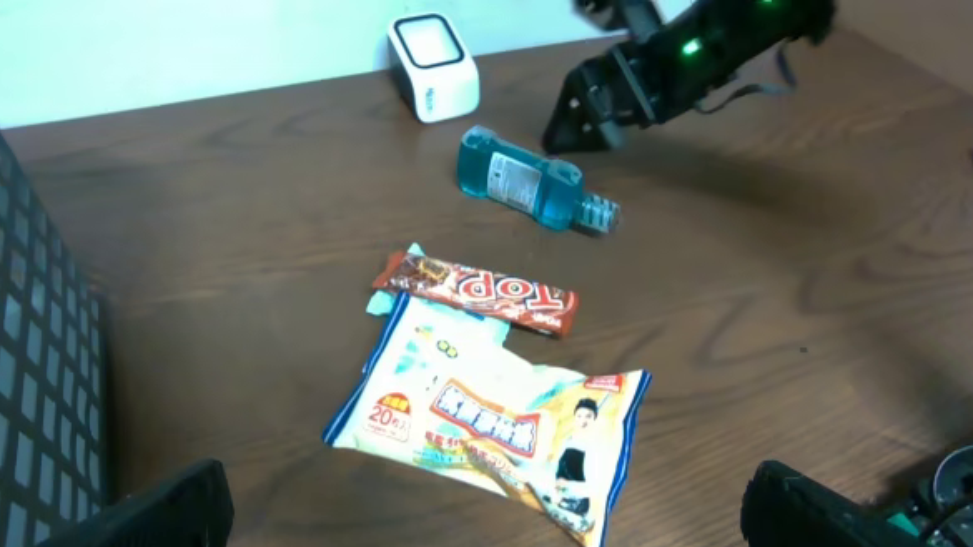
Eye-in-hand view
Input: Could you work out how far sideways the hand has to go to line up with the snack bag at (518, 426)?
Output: 2.6 cm to the right or so.
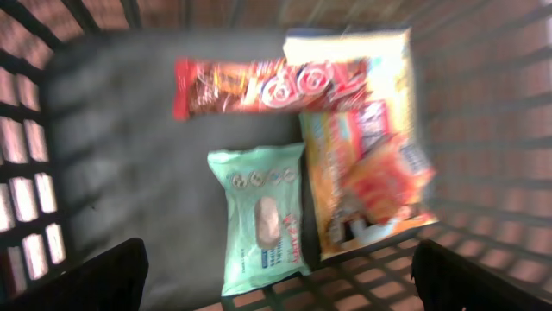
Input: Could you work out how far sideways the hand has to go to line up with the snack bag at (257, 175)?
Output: 1.7 cm to the left or so.
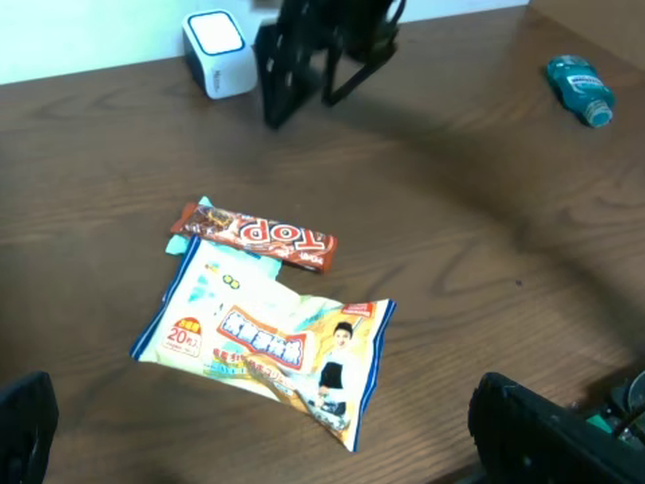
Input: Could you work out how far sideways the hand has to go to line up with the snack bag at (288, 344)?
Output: 2.6 cm to the right or so.
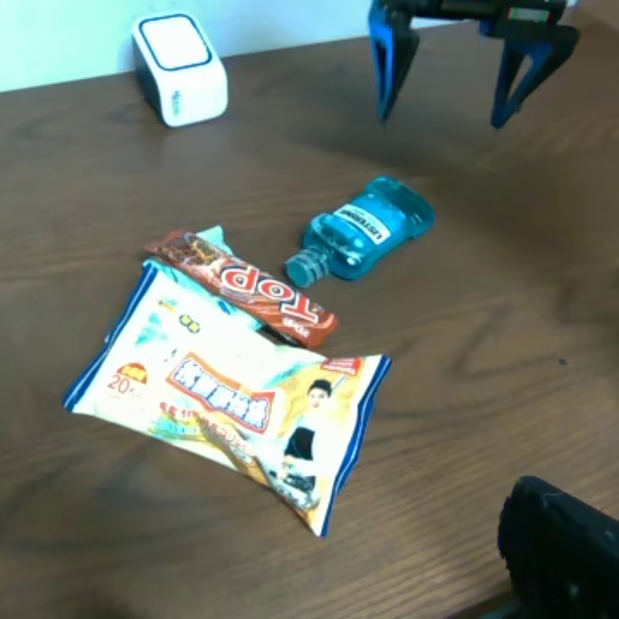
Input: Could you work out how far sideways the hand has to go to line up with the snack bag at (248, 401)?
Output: 1.3 cm to the right or so.
